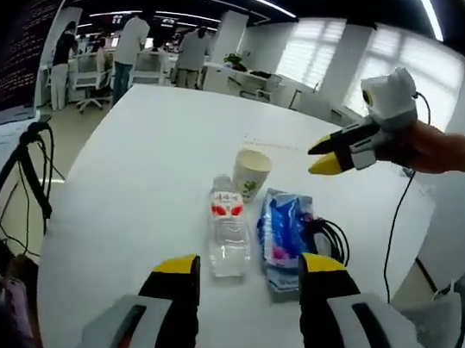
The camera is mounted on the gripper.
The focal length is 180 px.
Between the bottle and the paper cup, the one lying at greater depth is the paper cup.
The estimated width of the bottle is 5 centimeters.
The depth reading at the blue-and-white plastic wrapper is 31 centimeters.
